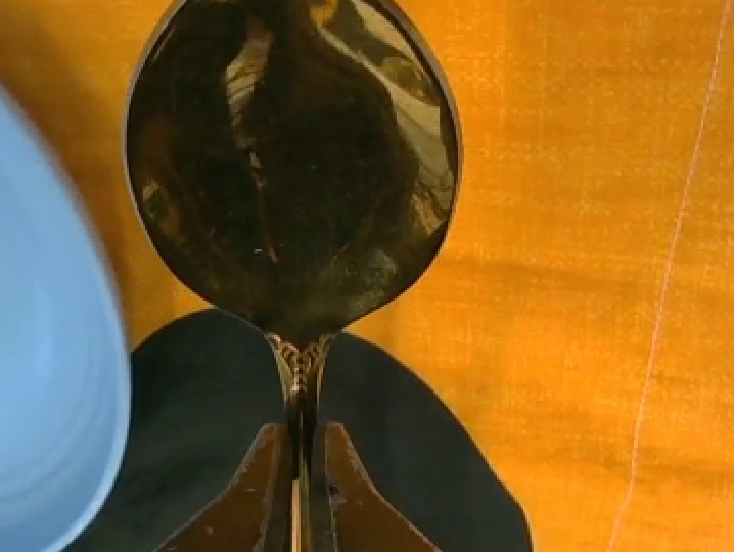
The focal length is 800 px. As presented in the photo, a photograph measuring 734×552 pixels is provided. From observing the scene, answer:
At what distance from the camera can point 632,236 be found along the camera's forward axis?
0.188m

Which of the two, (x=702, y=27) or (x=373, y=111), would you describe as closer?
(x=373, y=111)

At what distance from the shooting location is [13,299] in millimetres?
218

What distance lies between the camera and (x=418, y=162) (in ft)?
0.370

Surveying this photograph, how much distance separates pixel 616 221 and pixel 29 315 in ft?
0.514

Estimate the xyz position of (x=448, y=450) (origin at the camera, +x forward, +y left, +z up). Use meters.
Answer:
(0.219, -0.022, -0.048)

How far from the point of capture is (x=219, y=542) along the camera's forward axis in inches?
3.45

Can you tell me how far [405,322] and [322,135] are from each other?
0.334ft

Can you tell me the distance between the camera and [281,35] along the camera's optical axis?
0.104 metres

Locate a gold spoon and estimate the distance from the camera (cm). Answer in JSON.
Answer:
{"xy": [289, 142], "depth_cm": 10.9}

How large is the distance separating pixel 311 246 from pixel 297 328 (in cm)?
1.3

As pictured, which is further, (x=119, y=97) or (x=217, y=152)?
(x=119, y=97)

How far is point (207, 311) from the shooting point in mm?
213

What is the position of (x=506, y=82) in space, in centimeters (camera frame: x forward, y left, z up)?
(17.9, -3.0, 4.2)

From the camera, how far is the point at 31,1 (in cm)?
18.7

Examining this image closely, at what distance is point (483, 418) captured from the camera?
21.3cm

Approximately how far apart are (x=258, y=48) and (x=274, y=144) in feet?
0.041

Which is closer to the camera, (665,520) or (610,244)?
(610,244)
